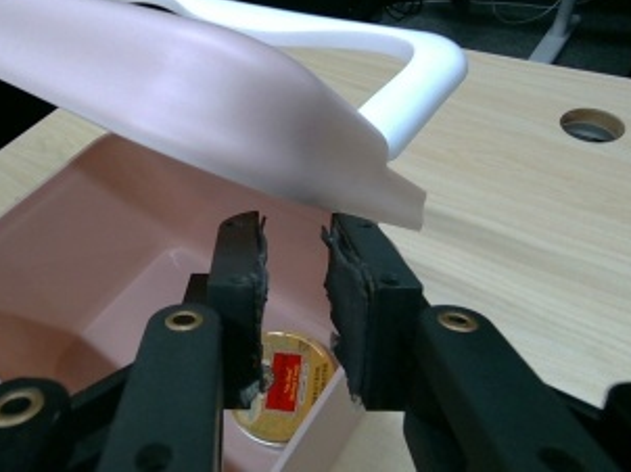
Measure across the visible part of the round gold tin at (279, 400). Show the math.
Actual size ≈ 6.6 cm
Edge pixels: (264, 441), (304, 338)
Apparent size = √((304 - 264)² + (441 - 338)²) = 110 px
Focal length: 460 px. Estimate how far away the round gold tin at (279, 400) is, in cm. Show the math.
Depth = focal length · actual size / apparent size = 460 · 6.6 / 110 = 27.6 cm
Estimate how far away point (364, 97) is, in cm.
48.8
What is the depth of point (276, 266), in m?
0.320
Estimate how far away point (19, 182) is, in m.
0.500
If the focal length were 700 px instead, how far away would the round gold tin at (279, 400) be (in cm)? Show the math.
Depth = focal length · actual size / apparent size = 700 · 6.6 / 110 = 42.0 cm
